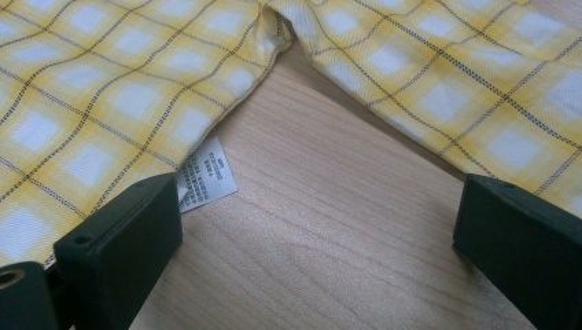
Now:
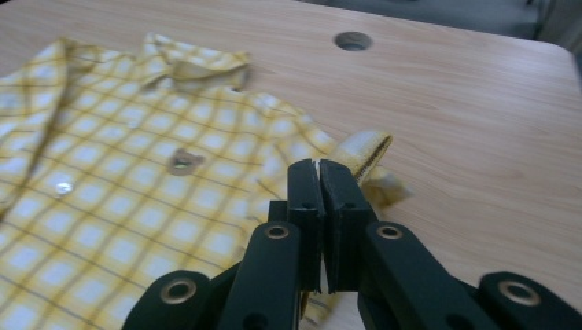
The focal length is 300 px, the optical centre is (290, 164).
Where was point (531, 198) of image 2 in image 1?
out of view
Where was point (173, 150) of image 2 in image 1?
out of view
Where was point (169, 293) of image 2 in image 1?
on the gripper
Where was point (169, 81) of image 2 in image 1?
out of view
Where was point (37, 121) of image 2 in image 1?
out of view
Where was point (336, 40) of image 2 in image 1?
out of view
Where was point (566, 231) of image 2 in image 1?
out of view
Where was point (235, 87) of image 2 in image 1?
out of view
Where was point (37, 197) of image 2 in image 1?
out of view
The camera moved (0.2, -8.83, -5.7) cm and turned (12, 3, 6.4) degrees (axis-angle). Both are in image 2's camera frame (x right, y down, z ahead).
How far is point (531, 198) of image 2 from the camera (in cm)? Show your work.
In image 1: out of view, so can't triangulate
Depth: about 22.8 cm
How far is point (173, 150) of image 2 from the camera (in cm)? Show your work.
In image 1: out of view, so can't triangulate
Depth: about 26.6 cm
